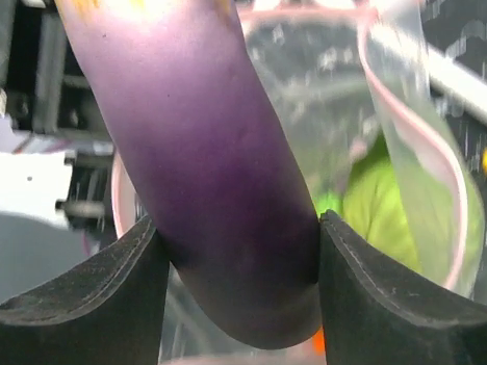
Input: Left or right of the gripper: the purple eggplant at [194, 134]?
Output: left
